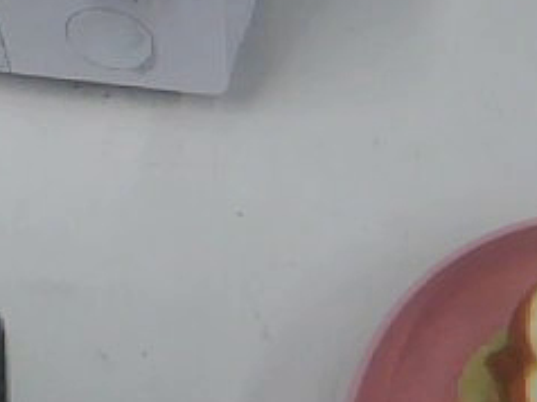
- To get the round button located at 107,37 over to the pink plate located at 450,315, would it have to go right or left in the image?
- Right
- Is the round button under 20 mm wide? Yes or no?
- No
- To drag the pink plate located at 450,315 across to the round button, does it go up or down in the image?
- Up
